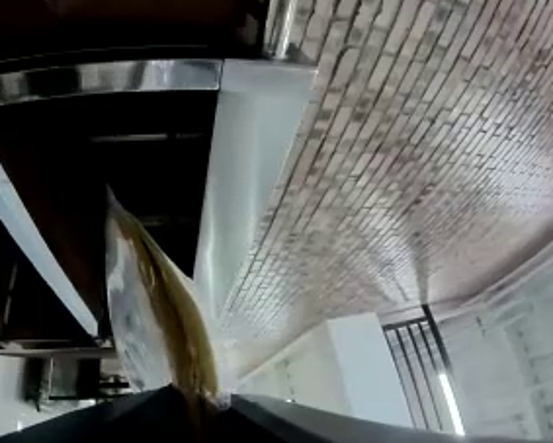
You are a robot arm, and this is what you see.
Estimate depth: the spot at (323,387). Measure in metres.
3.088 m
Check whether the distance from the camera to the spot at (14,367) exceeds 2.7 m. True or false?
false
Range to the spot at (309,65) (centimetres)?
22.3 cm
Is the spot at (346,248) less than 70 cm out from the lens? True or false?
false
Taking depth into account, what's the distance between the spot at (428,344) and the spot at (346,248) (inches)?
107.7 in
